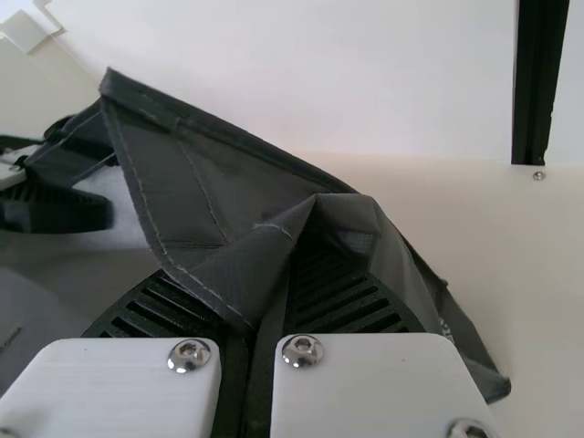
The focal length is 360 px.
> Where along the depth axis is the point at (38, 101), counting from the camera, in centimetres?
73.7 cm
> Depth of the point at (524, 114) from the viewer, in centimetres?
44.0 cm
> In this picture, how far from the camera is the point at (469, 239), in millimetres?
473 mm
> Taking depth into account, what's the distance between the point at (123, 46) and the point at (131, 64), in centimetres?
3.7 cm
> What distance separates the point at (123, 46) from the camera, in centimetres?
68.9 cm
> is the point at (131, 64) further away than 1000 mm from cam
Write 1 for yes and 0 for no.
0
